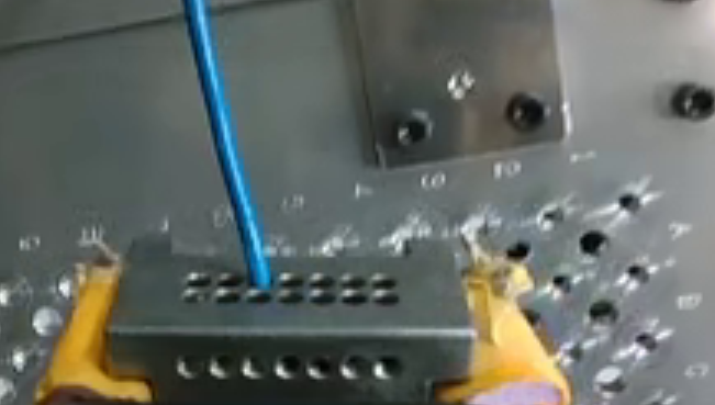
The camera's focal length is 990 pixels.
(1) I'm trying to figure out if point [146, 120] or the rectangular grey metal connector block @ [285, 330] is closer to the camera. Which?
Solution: the rectangular grey metal connector block @ [285, 330]
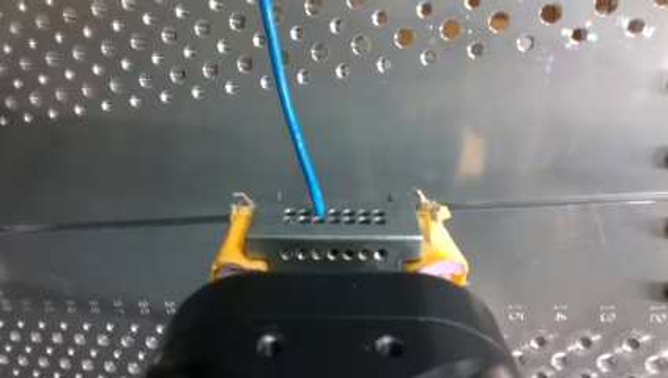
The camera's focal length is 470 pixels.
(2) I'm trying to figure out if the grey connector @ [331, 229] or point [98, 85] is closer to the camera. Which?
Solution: the grey connector @ [331, 229]
